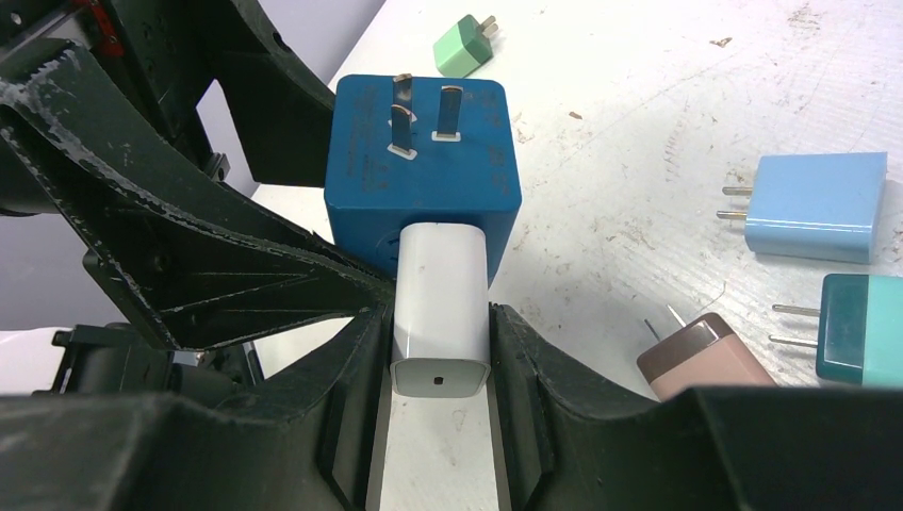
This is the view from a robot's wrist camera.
When handing tools across in bottom-to-top image order, which of the dark blue cube socket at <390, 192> or the white plug at <440, 348> passes over first? The white plug
Relative to the white plug at <440, 348>, does the green plug at <462, 48> belong to the foreground or the background of the shot? The background
If you ran a tape measure from the lens to each object, which of the white plug at <440, 348> or the green plug at <462, 48> would give the larger reading? The green plug
